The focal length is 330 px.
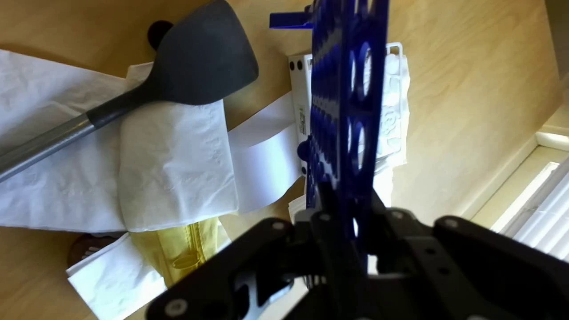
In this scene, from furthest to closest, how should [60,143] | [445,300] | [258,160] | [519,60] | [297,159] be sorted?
1. [519,60]
2. [297,159]
3. [258,160]
4. [60,143]
5. [445,300]

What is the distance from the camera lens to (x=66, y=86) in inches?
12.05

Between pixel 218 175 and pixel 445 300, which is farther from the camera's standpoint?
pixel 218 175

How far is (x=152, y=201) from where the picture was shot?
317 mm

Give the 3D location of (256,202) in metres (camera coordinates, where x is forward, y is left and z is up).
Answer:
(0.379, 0.035, -0.046)

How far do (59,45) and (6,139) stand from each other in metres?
0.097

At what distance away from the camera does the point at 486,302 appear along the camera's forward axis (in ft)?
0.247

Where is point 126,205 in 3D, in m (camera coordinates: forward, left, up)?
(0.325, 0.159, -0.043)

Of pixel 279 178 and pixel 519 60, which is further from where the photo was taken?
pixel 519 60

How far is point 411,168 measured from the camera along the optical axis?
1.808ft

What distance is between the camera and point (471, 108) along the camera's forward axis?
57.2 cm

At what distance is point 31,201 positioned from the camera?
1.029 feet

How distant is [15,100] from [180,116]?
0.459 feet

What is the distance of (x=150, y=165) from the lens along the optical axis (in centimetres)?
31.7

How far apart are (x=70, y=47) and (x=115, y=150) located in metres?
0.103

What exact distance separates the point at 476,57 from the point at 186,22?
47.2cm

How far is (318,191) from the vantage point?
157 mm
